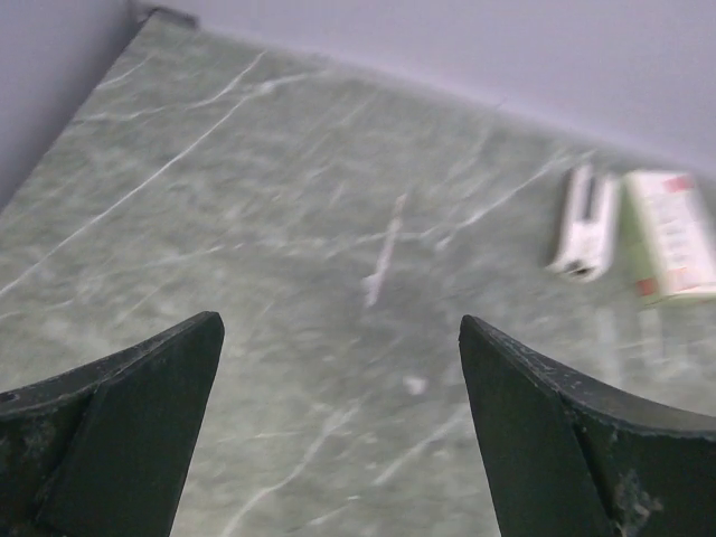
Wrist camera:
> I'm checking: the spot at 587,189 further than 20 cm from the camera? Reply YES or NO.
YES
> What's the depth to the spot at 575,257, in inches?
The camera is 13.2 in from the spot at 575,257.
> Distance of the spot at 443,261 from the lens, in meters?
0.350 m from the camera.
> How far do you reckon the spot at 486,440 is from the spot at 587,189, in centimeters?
Straight line: 31.4 cm.
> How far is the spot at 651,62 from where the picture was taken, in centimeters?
Roughly 36.6 cm.
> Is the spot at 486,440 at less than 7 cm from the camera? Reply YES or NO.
NO
